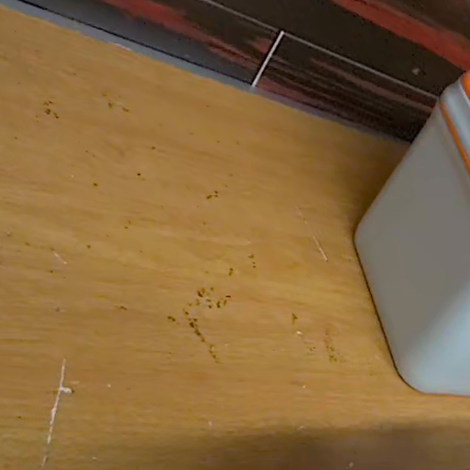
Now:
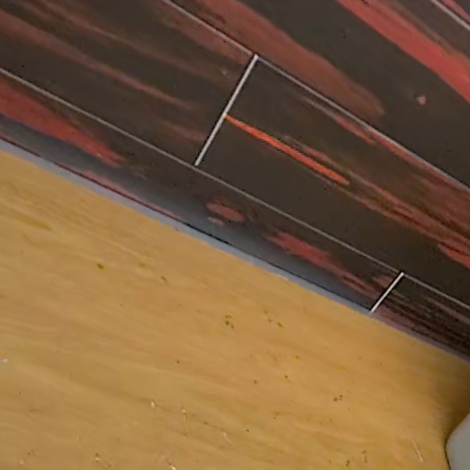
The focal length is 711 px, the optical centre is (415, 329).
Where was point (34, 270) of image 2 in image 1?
out of view
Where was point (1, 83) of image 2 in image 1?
out of view
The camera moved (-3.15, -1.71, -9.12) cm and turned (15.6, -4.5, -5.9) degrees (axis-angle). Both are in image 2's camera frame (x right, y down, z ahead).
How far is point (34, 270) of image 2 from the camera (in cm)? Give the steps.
In image 1: out of view, so can't triangulate
Depth by eye: about 47.5 cm
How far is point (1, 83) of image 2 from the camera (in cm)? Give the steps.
In image 1: out of view, so can't triangulate
Depth by eye: about 53.8 cm
